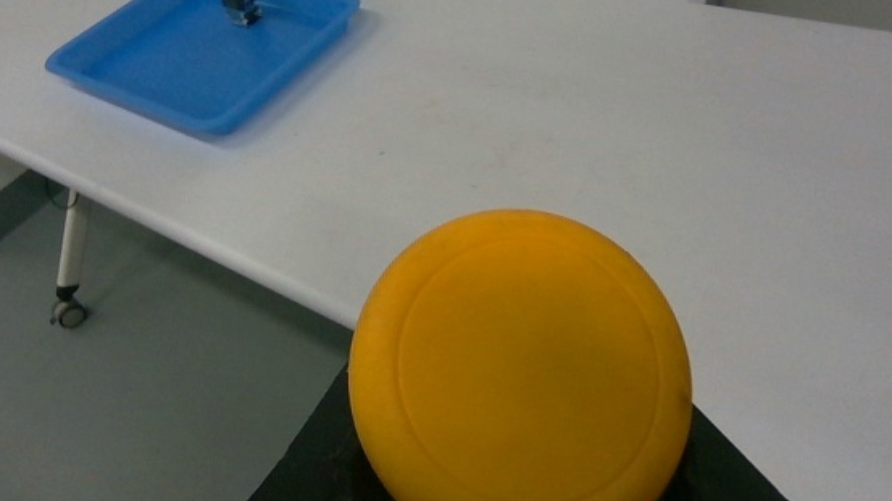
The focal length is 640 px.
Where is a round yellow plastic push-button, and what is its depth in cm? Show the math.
Pixel: (523, 395)
Endpoints: (350, 385), (689, 385)
Apparent size = 689 − 350 = 339 px
Real size ≈ 3.9 cm
Distance = focal length × real size ÷ apparent size = 640 × 3.9 ÷ 339 = 7.4 cm
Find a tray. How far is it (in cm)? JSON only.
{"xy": [136, 52], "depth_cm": 80.5}
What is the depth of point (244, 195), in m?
0.59
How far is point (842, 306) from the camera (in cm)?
42.5
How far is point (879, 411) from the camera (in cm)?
37.6
